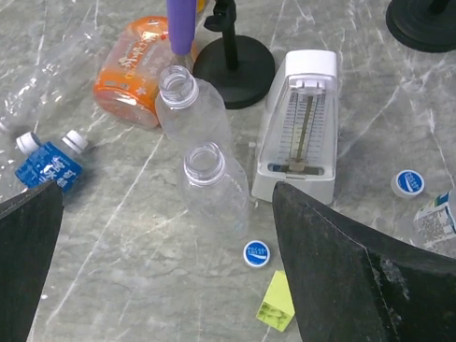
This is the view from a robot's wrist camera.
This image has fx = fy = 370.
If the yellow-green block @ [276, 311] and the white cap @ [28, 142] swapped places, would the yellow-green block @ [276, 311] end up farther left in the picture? yes
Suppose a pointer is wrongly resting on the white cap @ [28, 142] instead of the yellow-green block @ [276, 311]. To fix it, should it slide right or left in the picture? right
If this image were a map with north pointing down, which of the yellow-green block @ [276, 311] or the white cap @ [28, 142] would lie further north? the yellow-green block
